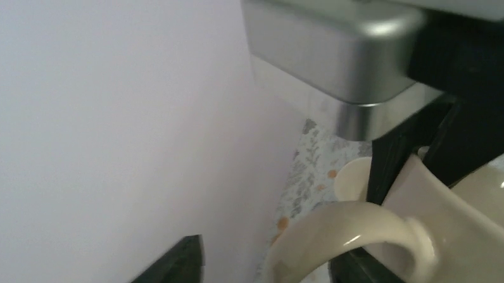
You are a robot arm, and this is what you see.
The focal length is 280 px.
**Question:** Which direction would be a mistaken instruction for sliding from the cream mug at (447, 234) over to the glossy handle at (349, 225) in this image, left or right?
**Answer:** Right.

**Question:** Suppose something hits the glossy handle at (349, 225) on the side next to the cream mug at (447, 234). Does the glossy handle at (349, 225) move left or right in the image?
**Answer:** Left.

